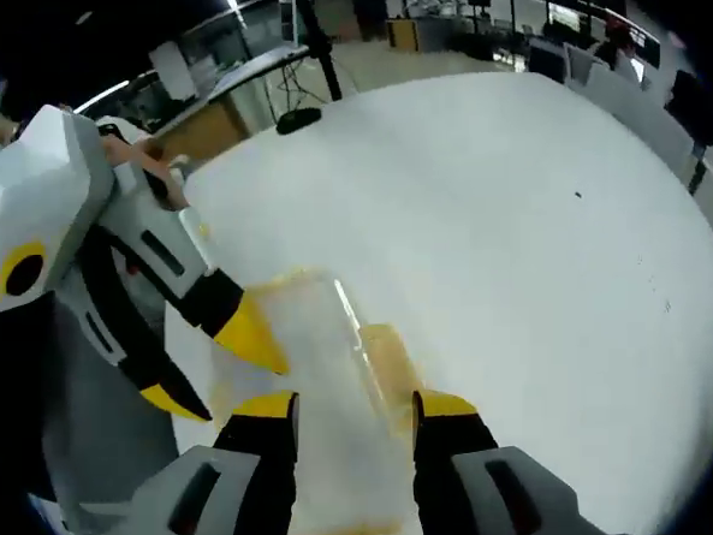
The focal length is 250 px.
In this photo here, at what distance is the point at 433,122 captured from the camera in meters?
0.38

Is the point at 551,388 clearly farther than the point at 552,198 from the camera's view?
No

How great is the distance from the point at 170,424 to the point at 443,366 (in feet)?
1.07

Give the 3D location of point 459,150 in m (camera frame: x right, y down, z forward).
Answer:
(0.152, -0.172, 0.326)

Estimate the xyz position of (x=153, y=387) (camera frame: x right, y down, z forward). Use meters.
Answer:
(-0.122, 0.072, 0.104)

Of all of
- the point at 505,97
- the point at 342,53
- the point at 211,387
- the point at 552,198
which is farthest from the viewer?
the point at 342,53

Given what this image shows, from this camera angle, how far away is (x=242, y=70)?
20.79 inches

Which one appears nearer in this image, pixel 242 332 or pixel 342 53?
pixel 242 332

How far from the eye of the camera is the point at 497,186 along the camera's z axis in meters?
0.28

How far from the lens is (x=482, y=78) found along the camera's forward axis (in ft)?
1.65

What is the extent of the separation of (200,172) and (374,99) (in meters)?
0.43

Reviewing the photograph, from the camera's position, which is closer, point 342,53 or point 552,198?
point 552,198

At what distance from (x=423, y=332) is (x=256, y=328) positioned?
14.3 centimetres

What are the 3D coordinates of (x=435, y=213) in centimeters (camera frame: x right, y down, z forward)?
(8.9, -6.1, 27.2)

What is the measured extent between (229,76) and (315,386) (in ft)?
2.79

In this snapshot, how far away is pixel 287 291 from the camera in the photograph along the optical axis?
0.842ft

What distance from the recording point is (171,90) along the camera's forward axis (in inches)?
44.93

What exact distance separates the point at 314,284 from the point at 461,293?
0.469ft

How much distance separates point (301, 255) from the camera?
278 mm

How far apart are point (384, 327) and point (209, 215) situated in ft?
1.11

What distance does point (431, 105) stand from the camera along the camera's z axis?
425 millimetres

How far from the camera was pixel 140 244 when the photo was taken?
8.2 cm

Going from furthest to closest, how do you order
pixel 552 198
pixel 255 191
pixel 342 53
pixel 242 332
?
pixel 342 53, pixel 255 191, pixel 552 198, pixel 242 332
